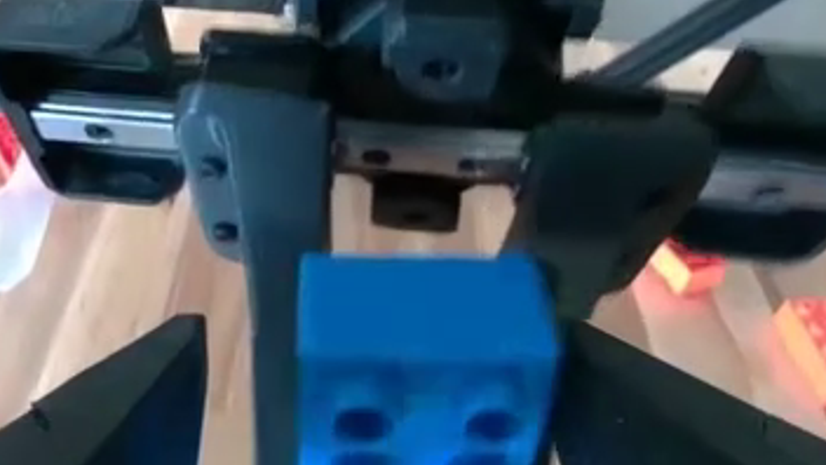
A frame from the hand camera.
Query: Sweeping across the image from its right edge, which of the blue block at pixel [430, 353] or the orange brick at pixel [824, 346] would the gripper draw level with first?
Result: The orange brick.
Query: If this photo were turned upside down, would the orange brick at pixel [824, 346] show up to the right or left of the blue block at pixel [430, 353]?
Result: Left.
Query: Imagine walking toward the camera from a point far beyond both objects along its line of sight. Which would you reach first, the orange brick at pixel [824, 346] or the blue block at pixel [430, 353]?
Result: The orange brick.
